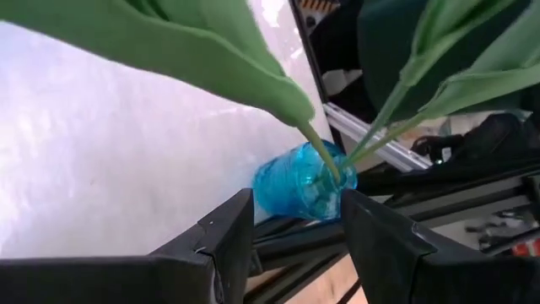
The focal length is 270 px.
Q: The point at [252, 214] — depth in mm?
A: About 95mm from the camera.
Q: is the camera less than 90mm away from the point at [91, 127]
A: Nope.
Q: Depth reading at the point at [360, 129] in mm?
A: I'd say 340mm.
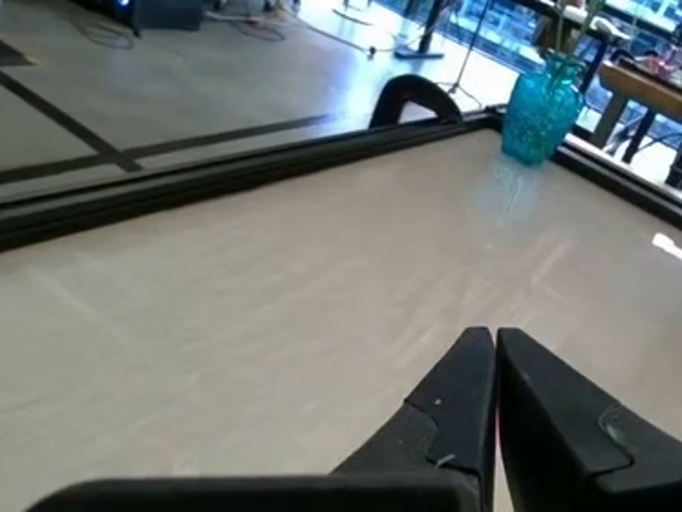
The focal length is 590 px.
Q: The point at [216, 288] — depth in mm?
A: About 342mm from the camera.
Q: is the camera less than 1000mm away from the point at [97, 170]
A: Nope.
Q: Depth reading at the point at [147, 209] in mm?
A: I'd say 384mm.
